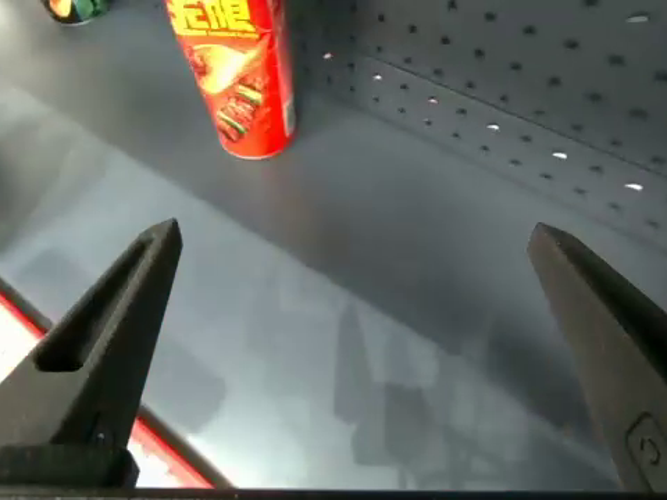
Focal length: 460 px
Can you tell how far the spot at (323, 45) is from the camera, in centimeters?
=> 37.5 cm
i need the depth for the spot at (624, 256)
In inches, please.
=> 13.5 in
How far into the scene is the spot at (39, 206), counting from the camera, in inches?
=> 14.4 in
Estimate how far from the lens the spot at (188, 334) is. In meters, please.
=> 0.321 m
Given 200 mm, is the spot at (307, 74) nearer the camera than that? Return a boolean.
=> false
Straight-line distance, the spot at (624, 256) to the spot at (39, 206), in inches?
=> 18.2 in
